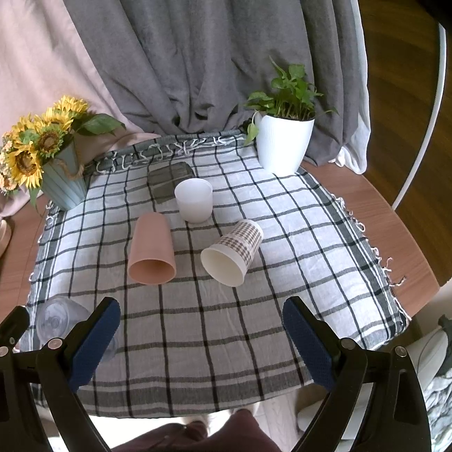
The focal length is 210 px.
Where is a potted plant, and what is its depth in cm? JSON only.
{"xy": [283, 143], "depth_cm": 40.4}
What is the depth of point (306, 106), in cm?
36.3
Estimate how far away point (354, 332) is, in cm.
24.4
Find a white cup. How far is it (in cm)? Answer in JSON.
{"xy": [194, 199], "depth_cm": 36.4}
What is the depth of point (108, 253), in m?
0.384
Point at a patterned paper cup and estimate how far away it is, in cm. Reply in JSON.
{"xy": [233, 252], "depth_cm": 28.4}
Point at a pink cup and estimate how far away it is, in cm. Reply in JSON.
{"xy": [152, 249], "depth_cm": 30.1}
